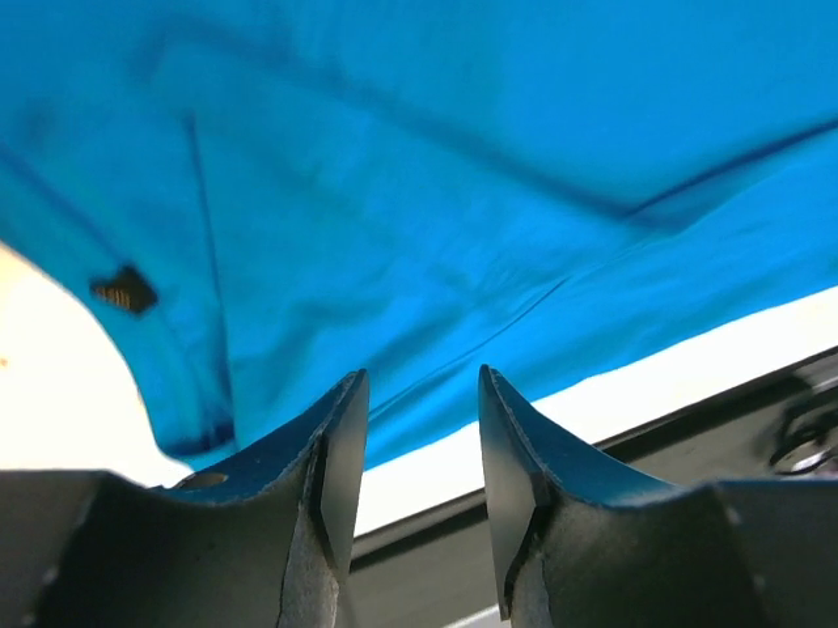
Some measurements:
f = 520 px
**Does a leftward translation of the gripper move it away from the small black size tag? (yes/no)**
No

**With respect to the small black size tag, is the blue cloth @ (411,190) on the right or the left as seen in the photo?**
Right

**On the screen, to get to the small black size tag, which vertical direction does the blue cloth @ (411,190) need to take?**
Down

